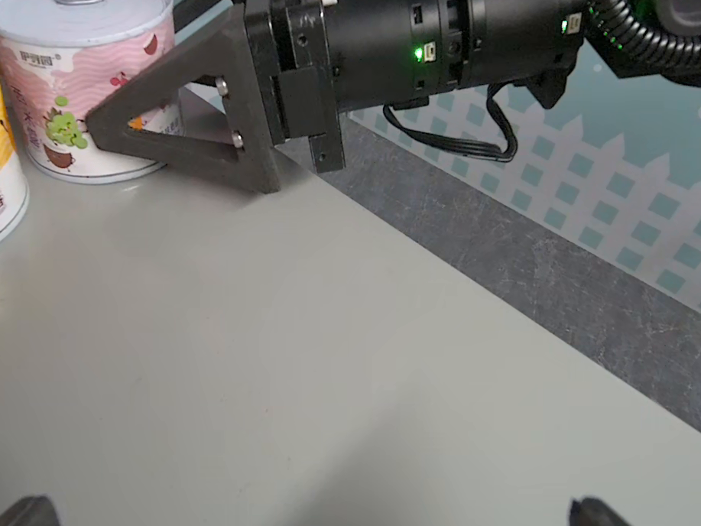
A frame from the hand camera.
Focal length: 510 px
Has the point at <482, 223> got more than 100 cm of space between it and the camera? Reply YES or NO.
NO

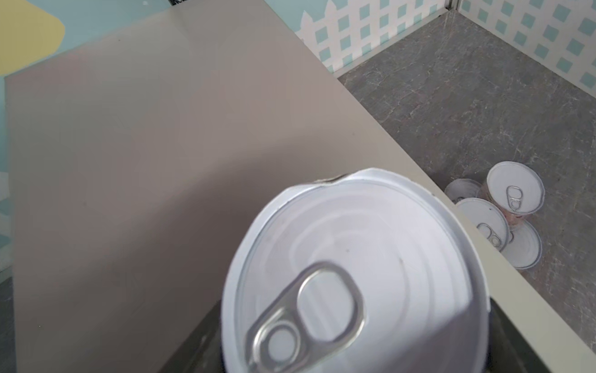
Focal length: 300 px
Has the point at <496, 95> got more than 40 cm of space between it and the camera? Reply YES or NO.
YES

